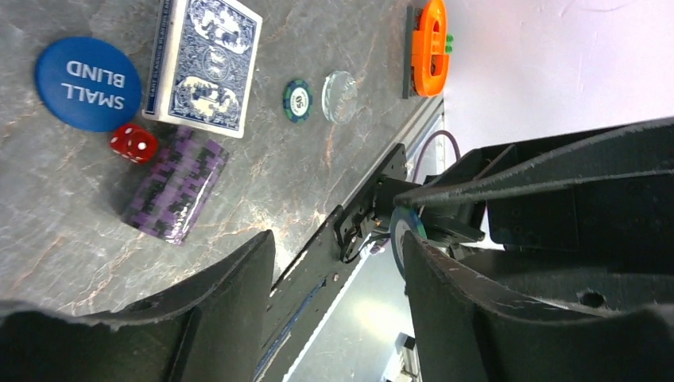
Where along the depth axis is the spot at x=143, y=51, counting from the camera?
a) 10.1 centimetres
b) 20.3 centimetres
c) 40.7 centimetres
b
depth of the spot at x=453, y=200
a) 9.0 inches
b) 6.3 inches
b
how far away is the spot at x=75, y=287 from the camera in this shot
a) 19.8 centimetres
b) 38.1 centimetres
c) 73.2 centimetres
a
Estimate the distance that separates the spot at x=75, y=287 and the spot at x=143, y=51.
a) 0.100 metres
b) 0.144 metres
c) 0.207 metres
b
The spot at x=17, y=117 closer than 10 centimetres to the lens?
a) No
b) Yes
a
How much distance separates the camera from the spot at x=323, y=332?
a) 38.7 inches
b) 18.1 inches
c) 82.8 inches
b
